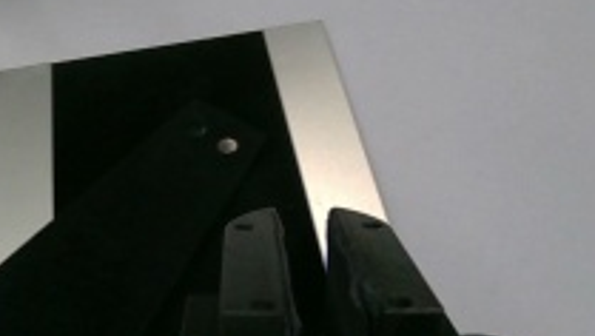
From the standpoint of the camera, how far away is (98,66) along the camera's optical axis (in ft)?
0.94

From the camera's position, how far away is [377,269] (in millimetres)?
84

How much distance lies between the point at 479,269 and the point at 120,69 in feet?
0.59

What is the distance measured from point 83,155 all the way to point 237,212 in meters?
0.07

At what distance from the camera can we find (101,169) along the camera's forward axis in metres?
0.25

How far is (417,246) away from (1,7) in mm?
236

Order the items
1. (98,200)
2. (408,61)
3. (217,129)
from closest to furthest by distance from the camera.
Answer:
(98,200) → (217,129) → (408,61)

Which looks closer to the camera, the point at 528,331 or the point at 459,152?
the point at 528,331

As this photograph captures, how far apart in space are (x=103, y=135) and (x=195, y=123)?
0.04 m

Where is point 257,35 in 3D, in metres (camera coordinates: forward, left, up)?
(0.300, 0.020, 0.063)

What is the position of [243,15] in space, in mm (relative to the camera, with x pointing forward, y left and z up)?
(310, 27, 74)

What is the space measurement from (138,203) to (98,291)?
39mm

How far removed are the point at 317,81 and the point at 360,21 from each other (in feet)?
0.15

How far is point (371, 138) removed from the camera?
27.0cm

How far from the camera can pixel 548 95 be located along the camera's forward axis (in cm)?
28.6

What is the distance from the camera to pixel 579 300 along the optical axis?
0.23 m

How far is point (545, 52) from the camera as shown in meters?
0.30

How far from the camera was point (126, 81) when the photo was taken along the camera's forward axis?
0.28 m

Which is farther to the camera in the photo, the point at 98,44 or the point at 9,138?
the point at 98,44

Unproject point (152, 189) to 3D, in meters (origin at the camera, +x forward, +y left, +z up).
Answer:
(0.245, 0.058, -0.009)

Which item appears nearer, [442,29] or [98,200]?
[98,200]

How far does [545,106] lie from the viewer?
28.3 cm

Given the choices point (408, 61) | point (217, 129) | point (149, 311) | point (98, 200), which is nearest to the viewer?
point (149, 311)
